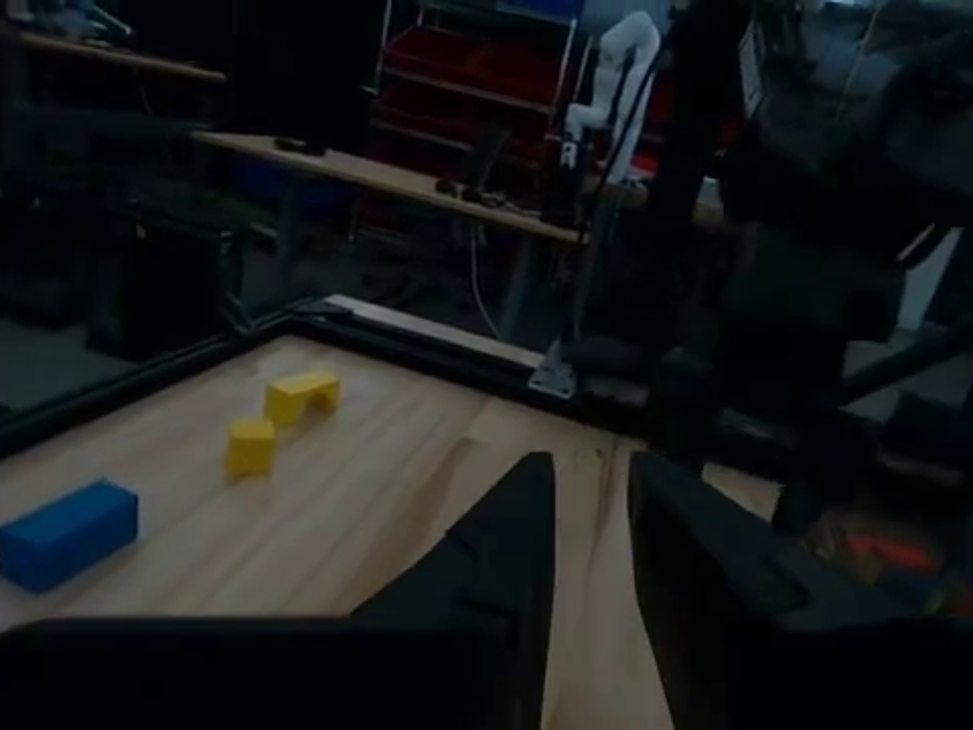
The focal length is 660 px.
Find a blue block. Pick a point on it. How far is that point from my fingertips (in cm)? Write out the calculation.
Where the fingertips would meet: at (594, 486), depth ≈ 11.0 cm
Blue block: at (57, 540), depth ≈ 34.0 cm
Forward = object depth - fingertip depth = 34.0 - 11.0 = 23.0 cm
Right of the fingertips ≈ -25.9 cm
Down from the fingertips ≈ 6.9 cm
Total distance = √(forward² + right² + down²) = √(23.0² + (-25.9)² + 6.9²) = 35.3 cm
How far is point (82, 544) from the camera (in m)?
0.35
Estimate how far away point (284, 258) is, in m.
3.43
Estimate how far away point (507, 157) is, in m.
3.58
